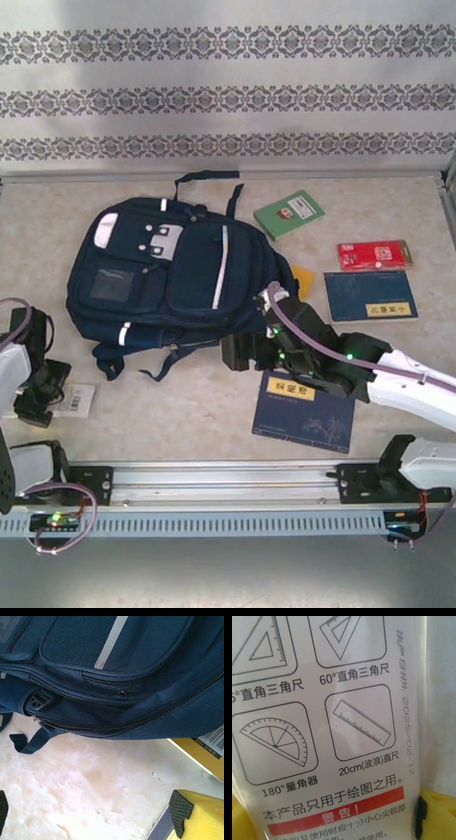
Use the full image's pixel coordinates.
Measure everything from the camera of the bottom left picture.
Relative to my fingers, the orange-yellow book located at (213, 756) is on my right.
